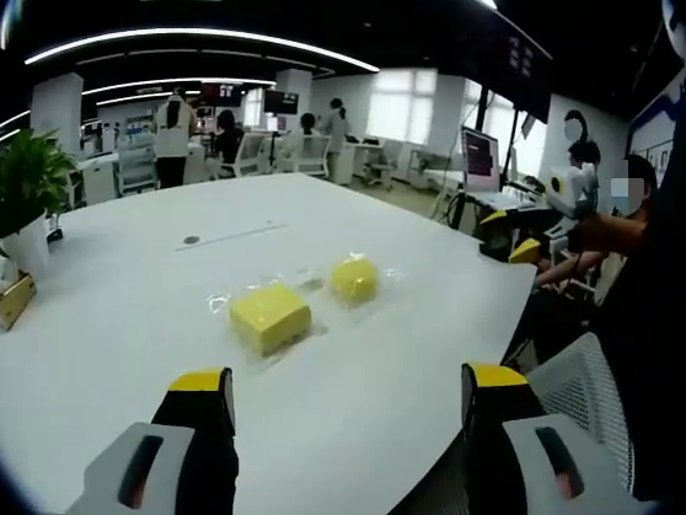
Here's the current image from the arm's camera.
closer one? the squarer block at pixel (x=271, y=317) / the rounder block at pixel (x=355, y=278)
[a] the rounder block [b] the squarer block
b
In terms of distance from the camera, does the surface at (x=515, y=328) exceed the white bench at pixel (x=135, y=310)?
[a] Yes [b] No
a
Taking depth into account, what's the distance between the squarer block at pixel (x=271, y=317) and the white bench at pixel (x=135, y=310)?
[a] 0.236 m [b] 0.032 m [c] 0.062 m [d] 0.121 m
a
